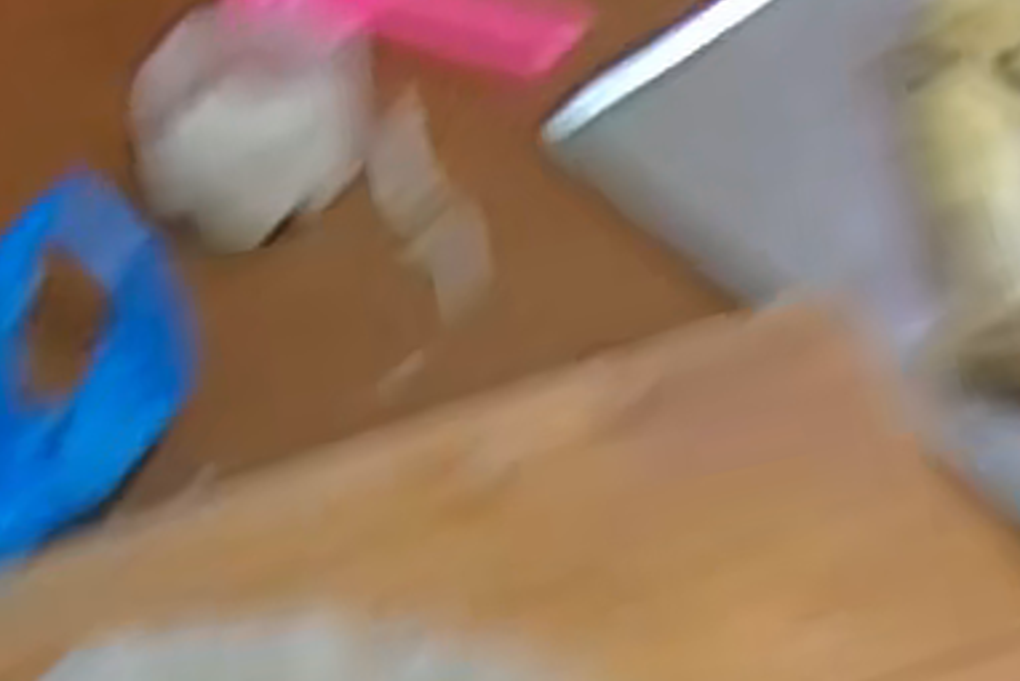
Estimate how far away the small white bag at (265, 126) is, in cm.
54.0
